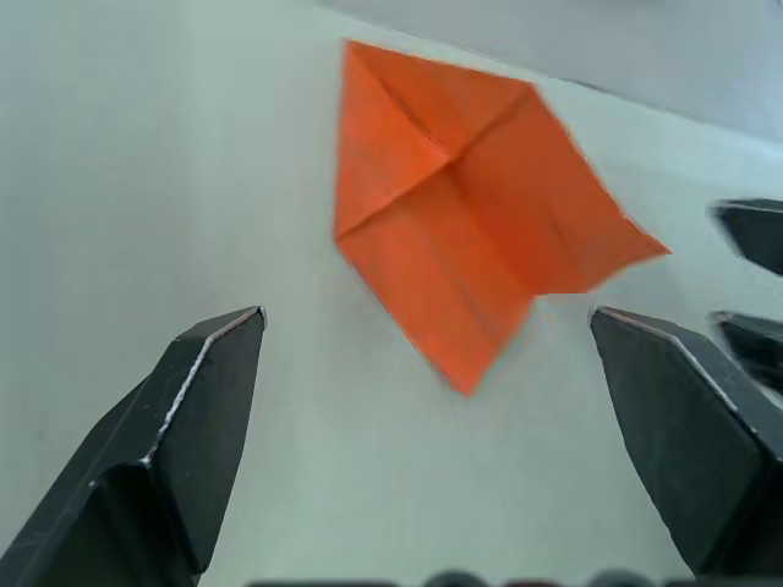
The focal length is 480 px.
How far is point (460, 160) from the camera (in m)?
0.223
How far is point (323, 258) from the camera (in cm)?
19.3
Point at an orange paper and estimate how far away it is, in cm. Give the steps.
Location: (474, 210)
Endpoints: (345, 57), (537, 294)
Size in pixels = sqrt((537 - 345)^2 + (294 - 57)^2) = 305 px
Real size ≈ 14.7 cm
Depth = focal length * real size / size in pixels = 480 * 14.7 / 305 = 23.1 cm
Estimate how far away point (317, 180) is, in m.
0.204
